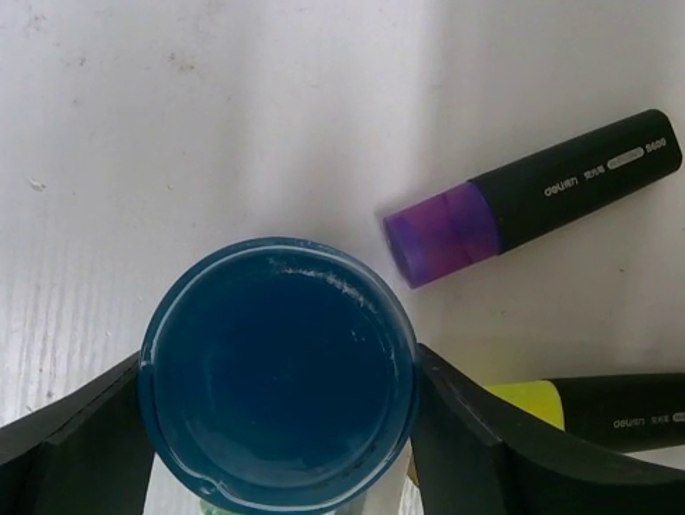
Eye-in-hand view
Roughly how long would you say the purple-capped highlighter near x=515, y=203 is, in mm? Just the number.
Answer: 105
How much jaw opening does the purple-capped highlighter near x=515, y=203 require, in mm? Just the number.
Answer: 25
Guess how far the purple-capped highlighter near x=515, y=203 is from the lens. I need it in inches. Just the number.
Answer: 7.1
